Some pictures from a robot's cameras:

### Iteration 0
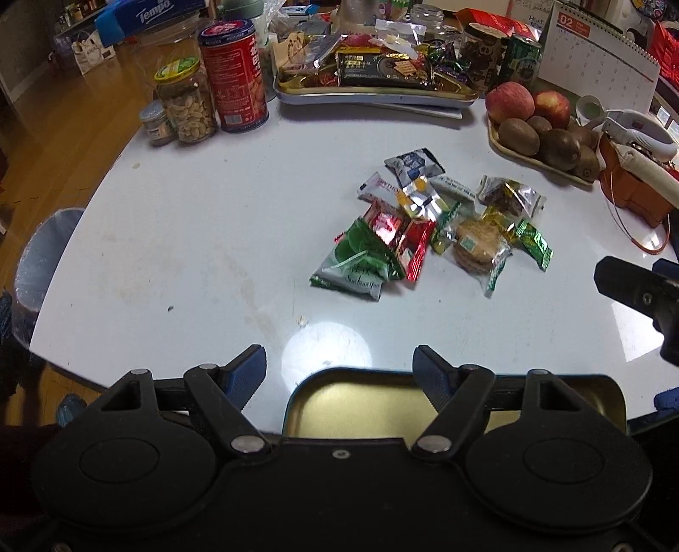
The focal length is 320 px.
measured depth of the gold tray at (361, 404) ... 9 inches
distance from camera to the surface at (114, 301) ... 11 inches
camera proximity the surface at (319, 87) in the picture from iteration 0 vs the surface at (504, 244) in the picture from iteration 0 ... the surface at (504, 244) in the picture from iteration 0

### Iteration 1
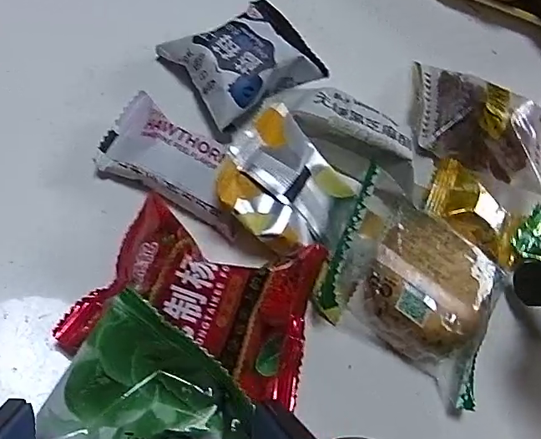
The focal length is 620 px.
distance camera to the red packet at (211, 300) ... 7 inches
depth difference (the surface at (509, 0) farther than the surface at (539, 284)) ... 4 inches
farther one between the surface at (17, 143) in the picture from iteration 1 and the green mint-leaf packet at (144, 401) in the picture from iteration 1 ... the surface at (17, 143) in the picture from iteration 1
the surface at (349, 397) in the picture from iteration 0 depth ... 9 inches
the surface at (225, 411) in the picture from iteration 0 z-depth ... 3 inches
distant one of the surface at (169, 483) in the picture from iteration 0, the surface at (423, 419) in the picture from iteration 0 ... the surface at (423, 419) in the picture from iteration 0
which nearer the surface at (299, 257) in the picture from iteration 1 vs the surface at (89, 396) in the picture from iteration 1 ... the surface at (89, 396) in the picture from iteration 1
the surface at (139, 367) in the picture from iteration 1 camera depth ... 7 inches
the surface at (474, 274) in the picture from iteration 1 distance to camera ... 9 inches
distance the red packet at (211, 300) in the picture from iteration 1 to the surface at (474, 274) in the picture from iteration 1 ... 4 inches
